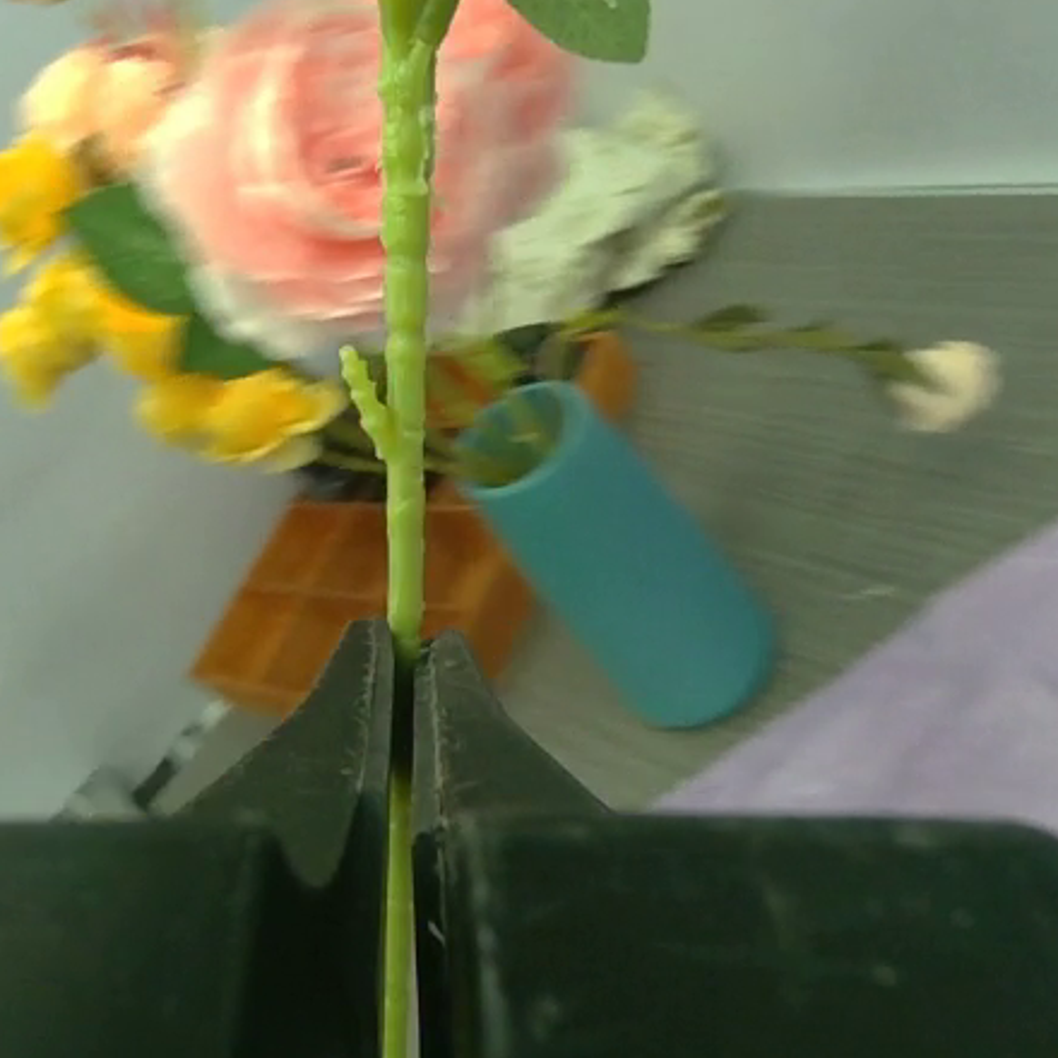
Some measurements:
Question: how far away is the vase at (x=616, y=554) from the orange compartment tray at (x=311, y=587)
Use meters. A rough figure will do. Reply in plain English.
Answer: Straight-line distance, the orange compartment tray at (x=311, y=587) to the vase at (x=616, y=554): 0.36 meters.

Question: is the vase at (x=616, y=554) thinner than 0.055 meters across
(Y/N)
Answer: N.

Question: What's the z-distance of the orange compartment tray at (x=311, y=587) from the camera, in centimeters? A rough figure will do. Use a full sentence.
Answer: Measured from the camera, the orange compartment tray at (x=311, y=587) is 81 centimeters away.

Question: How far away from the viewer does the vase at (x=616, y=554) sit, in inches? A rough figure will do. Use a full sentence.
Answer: In camera coordinates, the vase at (x=616, y=554) has a depth of 20 inches.

